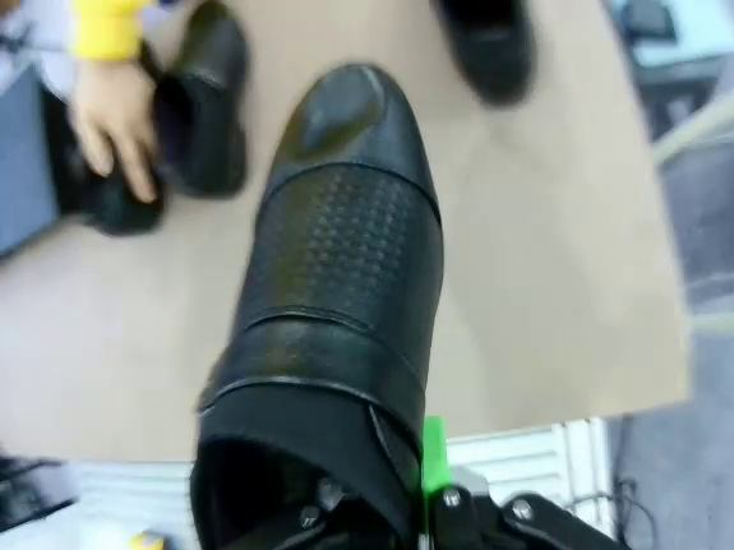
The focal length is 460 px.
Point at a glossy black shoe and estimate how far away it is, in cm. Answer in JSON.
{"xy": [313, 398], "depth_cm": 10.3}
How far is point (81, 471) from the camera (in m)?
0.788
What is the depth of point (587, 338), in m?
0.382
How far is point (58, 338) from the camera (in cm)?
57.2
